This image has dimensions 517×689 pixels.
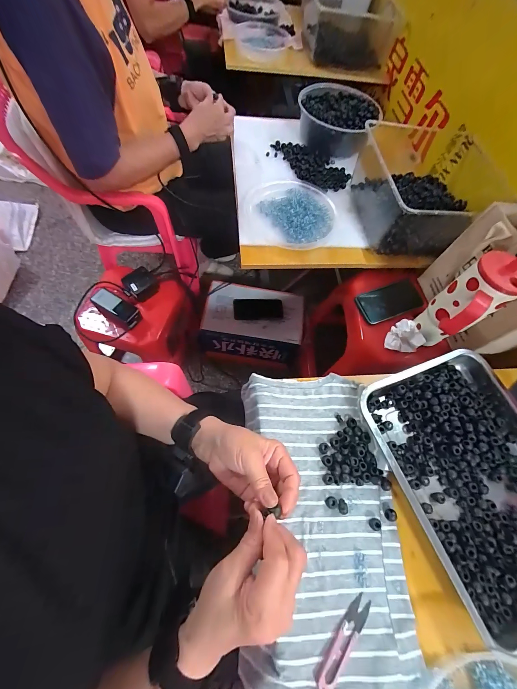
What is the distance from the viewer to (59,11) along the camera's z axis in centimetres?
40.2

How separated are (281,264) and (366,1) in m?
1.25

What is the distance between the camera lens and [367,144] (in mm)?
792

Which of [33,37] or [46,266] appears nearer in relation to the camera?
[33,37]

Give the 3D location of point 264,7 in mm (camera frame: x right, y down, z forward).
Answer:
(25, -1286, 1050)

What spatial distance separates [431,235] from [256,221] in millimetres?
410

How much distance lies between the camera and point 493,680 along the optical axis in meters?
0.32

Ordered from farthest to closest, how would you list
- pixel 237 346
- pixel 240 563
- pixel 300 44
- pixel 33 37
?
pixel 300 44, pixel 237 346, pixel 33 37, pixel 240 563

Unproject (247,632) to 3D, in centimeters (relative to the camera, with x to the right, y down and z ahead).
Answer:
(-0.8, 22.7, 21.7)

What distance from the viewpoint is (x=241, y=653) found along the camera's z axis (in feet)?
1.18

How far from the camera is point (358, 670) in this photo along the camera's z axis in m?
0.32

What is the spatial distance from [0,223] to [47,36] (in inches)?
43.44

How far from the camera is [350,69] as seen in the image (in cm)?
100.4

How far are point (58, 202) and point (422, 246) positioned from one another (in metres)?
1.40

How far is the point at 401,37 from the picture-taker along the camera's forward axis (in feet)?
3.04

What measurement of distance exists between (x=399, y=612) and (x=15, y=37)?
1015 millimetres

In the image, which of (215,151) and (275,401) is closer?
(275,401)

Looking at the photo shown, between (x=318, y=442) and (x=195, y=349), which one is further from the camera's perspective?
(x=195, y=349)

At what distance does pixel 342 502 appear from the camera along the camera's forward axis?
389 mm

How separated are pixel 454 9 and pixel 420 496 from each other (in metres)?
1.43

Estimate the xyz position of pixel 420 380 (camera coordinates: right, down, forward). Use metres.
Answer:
(0.268, 0.060, 0.456)

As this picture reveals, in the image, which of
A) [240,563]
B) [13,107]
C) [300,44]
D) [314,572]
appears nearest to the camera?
[240,563]

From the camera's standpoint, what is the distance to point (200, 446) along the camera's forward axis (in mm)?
351
